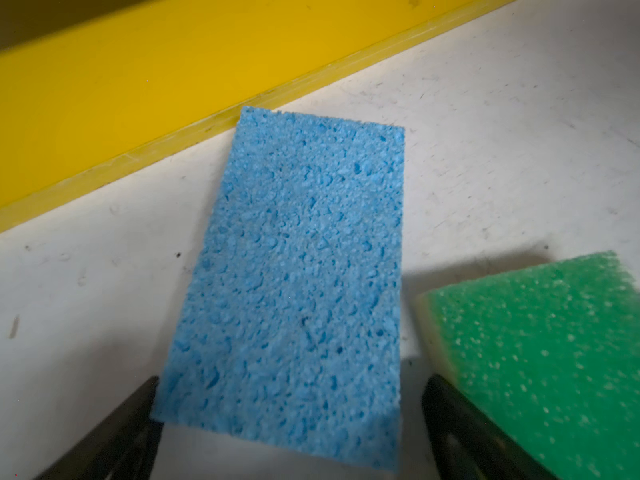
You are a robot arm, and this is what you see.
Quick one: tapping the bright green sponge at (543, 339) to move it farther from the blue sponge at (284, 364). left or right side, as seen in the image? Left
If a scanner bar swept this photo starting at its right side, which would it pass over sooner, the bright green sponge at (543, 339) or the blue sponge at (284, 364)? The bright green sponge
